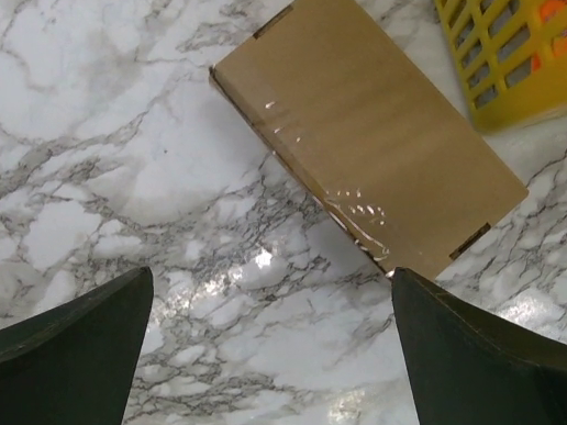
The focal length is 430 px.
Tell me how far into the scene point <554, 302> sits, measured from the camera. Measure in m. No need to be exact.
0.29 meters
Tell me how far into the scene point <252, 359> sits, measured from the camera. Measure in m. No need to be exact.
0.29 meters
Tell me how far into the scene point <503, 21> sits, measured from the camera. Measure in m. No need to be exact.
0.22 meters
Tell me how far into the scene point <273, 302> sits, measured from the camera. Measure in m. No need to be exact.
0.30 meters
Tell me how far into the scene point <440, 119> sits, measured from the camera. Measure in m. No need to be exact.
0.25 meters
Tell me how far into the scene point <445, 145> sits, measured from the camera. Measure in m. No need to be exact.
0.25 meters
